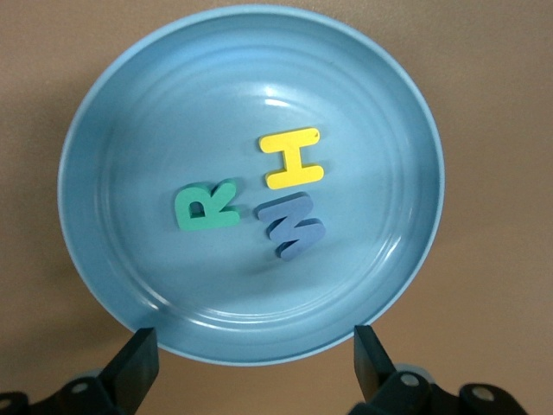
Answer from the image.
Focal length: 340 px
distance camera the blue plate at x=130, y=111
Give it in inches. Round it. 6 in
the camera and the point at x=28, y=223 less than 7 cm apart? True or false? false
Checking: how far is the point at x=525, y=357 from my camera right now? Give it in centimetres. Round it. 28 cm
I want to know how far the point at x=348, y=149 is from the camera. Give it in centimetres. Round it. 19 cm
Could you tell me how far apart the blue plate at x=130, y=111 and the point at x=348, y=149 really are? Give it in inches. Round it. 5 in
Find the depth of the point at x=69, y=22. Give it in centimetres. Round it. 15 cm
